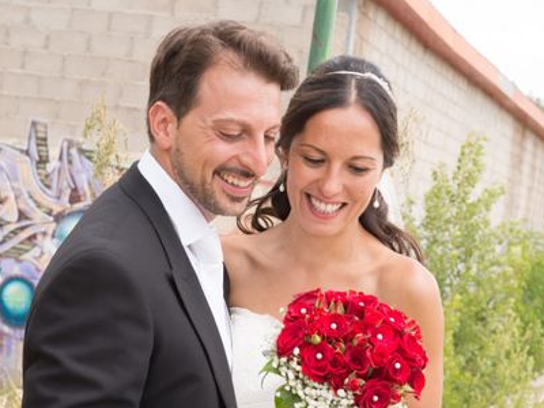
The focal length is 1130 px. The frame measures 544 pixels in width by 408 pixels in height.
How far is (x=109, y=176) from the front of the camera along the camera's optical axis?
10055mm

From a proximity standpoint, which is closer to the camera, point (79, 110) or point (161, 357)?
point (161, 357)

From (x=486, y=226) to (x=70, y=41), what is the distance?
4.17m

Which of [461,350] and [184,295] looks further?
[461,350]

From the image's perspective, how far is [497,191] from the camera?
9.19 m

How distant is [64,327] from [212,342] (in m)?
0.33

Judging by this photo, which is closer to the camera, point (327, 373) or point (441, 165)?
point (327, 373)

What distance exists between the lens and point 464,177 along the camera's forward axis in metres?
8.92

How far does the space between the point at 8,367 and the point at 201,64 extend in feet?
28.8

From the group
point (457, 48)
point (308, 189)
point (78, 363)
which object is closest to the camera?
point (78, 363)

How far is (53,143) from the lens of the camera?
10.5 meters

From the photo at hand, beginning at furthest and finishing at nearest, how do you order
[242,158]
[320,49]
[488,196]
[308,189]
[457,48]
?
[457,48] → [488,196] → [320,49] → [308,189] → [242,158]

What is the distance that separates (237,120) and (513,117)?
634 inches

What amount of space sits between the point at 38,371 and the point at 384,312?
755 millimetres

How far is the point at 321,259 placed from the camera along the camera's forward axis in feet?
11.9

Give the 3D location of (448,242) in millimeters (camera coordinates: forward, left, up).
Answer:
(9079, -1418, -312)

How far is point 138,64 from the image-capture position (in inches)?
398

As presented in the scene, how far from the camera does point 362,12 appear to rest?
9.62m

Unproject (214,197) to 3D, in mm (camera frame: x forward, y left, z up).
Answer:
(2461, 126, 13)

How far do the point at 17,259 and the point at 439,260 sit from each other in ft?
13.5

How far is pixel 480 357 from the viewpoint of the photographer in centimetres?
974

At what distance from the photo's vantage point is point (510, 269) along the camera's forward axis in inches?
376

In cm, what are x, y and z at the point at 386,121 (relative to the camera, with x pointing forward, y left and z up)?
(345, -35, 25)
